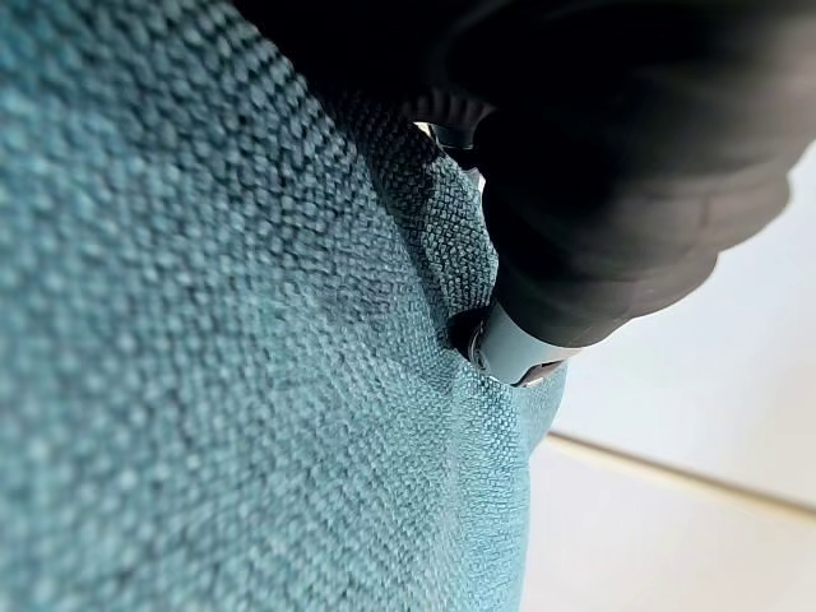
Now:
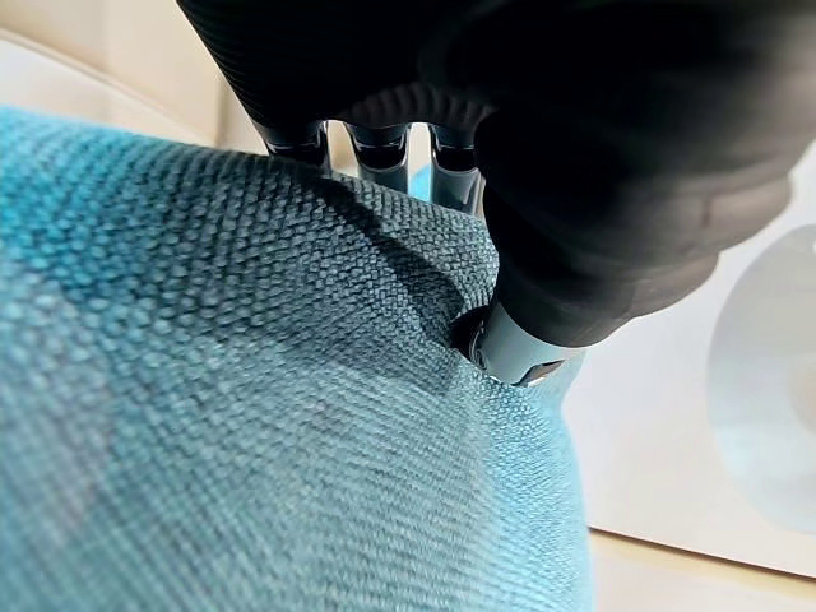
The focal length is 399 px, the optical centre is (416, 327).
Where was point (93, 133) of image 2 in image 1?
out of view
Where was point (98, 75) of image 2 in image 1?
out of view
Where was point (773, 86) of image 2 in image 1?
on the gripper
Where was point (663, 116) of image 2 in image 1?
on the gripper
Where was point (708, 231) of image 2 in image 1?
on the gripper
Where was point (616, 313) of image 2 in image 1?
on the gripper
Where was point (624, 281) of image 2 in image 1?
on the gripper
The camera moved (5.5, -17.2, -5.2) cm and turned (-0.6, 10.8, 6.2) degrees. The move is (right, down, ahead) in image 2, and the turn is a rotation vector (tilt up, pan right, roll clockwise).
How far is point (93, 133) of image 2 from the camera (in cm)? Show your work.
Same point in image 1: out of view, so can't triangulate
Depth by eye ≈ 8.5 cm
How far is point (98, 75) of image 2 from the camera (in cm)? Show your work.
Same point in image 1: out of view, so can't triangulate
Depth by eye ≈ 36.4 cm
